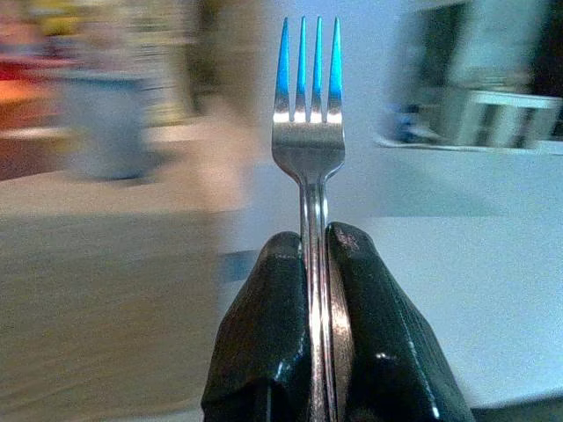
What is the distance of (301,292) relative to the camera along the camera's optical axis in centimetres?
7.0

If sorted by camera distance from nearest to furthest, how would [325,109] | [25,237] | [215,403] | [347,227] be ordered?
[215,403] → [347,227] → [325,109] → [25,237]

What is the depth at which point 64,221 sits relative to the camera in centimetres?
22.7

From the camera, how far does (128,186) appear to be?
274mm

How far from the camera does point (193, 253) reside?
0.252m

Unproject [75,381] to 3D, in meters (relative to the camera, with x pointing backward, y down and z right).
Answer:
(-0.284, 0.137, -0.167)

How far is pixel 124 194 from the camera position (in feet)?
0.855

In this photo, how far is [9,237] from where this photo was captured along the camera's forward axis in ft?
0.731

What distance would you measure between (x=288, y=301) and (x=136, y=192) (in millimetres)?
230

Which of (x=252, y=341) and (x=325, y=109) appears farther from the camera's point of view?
(x=325, y=109)

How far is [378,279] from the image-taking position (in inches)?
2.74

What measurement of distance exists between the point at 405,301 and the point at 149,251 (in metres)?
0.211

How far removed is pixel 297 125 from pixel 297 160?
0.048ft

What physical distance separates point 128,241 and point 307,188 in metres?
0.173

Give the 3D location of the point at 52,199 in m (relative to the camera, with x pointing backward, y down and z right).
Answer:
(-0.250, -0.008, -0.163)

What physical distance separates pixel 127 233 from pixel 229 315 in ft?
0.627

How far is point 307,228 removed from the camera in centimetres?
9.8

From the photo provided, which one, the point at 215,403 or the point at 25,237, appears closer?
the point at 215,403

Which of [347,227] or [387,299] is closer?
[387,299]

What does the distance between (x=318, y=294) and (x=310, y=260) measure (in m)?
0.011

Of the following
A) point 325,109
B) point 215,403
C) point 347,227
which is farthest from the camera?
point 325,109

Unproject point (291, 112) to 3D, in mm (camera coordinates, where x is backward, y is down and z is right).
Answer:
(-125, -34, 3)

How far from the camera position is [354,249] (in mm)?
80
